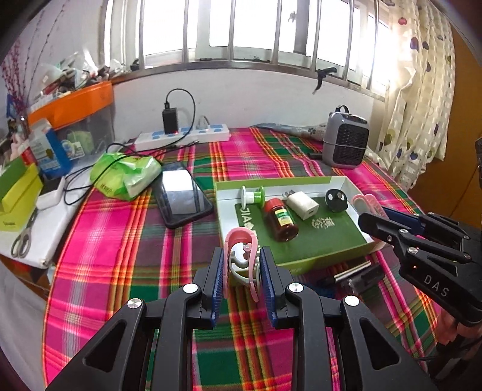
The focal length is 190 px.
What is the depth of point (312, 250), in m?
0.224
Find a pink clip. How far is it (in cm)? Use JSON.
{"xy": [240, 234], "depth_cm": 12.5}
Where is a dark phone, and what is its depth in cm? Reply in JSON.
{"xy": [181, 201], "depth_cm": 27.2}
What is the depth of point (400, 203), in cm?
31.3
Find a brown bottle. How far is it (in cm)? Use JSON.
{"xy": [283, 230], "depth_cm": 21.8}
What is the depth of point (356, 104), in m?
0.542
